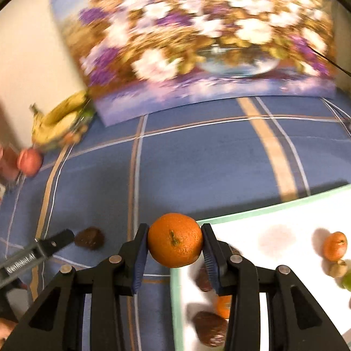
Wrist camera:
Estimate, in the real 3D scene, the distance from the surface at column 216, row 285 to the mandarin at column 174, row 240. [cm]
3.8 cm.

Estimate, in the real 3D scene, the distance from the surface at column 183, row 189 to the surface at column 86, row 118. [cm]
31.2 cm.

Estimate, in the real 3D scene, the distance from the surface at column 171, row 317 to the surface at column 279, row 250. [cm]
14.5 cm.

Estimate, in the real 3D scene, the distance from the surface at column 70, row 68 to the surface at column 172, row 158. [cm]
36.2 cm.

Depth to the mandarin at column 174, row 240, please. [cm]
9.5 cm.

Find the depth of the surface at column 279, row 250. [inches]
5.8 in.

